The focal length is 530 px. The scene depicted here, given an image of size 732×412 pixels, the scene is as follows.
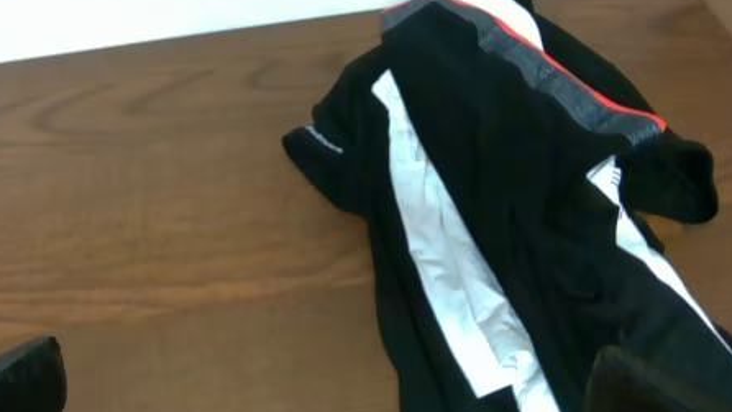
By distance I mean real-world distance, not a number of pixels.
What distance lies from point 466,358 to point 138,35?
20.26 inches

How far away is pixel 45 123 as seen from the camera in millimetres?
560

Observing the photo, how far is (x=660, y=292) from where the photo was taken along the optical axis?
421 millimetres

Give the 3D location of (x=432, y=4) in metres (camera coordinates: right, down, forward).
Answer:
(0.073, -0.226, 0.594)

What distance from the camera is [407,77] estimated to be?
1.858ft

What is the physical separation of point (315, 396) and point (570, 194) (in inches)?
10.74

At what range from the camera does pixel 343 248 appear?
48.9 cm

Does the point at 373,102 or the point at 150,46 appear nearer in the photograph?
the point at 373,102

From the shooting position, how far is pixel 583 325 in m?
0.425

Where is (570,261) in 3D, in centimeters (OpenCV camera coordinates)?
(16.4, 4.5, 44.4)

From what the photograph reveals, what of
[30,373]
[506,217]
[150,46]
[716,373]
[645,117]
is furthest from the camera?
[150,46]

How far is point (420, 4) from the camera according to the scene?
1.979ft

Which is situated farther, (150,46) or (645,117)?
(150,46)

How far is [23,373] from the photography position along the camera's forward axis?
0.080m

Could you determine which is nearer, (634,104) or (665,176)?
(665,176)

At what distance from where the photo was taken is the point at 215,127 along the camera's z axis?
559mm

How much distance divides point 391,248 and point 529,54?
0.266m

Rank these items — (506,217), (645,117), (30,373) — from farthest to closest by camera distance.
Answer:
1. (645,117)
2. (506,217)
3. (30,373)

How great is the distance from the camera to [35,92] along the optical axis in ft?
1.915

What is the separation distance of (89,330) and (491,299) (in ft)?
1.116

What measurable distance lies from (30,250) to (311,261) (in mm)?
269

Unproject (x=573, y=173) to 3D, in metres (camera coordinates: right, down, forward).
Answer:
(0.182, -0.029, 0.483)

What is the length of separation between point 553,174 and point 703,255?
0.480 ft
